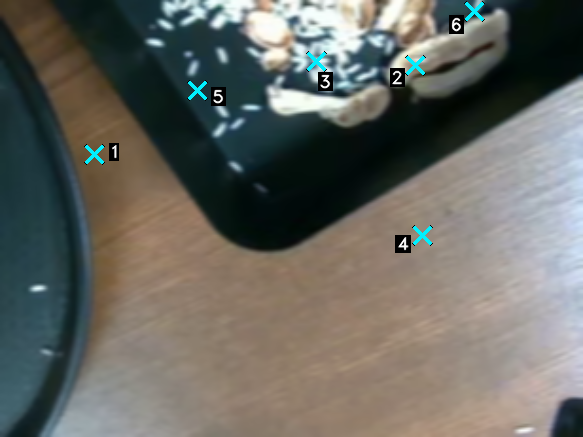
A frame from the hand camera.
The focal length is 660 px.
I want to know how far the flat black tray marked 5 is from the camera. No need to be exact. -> 272 millimeters
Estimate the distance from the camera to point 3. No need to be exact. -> 265 millimeters
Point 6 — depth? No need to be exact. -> 257 millimeters
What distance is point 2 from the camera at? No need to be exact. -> 262 millimeters
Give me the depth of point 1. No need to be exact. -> 286 millimeters
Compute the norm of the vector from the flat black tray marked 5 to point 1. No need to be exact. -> 57 millimeters
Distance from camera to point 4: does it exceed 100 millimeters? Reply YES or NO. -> YES
